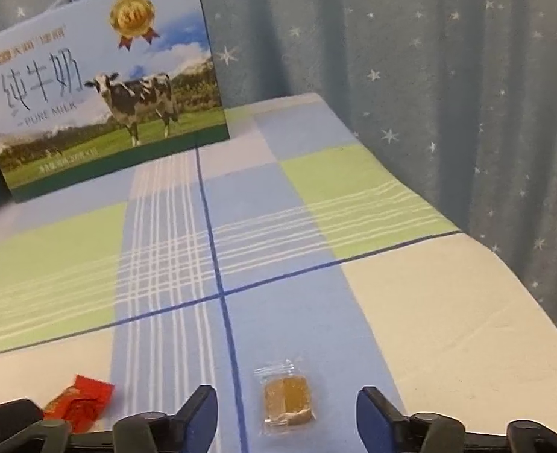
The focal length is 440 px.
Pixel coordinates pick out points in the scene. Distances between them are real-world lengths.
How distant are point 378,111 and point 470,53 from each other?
0.768 ft

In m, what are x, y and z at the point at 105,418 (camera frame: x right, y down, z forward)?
(-0.093, 0.099, 0.211)

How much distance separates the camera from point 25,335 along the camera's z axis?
0.908ft

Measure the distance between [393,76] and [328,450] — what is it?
25.96 inches

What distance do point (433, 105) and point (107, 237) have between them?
0.594m

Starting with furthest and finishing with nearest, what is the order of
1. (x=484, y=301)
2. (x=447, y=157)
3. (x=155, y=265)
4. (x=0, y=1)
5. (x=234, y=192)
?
(x=447, y=157) → (x=0, y=1) → (x=234, y=192) → (x=155, y=265) → (x=484, y=301)

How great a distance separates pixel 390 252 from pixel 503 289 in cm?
7.8

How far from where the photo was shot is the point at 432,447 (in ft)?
0.243

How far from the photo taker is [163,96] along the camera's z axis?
474 millimetres

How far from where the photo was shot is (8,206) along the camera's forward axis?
48.8 cm

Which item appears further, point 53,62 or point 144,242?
point 53,62

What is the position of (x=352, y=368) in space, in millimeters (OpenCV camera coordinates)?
(37, 71, 216)

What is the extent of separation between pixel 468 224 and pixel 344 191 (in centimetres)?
74.2

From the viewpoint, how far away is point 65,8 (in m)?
0.403

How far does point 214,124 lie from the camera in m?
0.502

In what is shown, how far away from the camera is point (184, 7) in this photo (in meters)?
0.432

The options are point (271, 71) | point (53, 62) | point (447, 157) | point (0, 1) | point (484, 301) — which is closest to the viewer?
point (484, 301)

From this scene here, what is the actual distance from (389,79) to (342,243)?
504mm

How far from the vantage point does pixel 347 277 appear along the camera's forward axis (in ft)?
0.904

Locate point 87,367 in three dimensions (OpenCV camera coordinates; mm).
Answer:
(-115, 82, 244)

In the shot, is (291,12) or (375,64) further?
(375,64)

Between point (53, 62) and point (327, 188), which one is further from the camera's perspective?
point (53, 62)

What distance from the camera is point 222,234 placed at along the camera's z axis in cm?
34.0
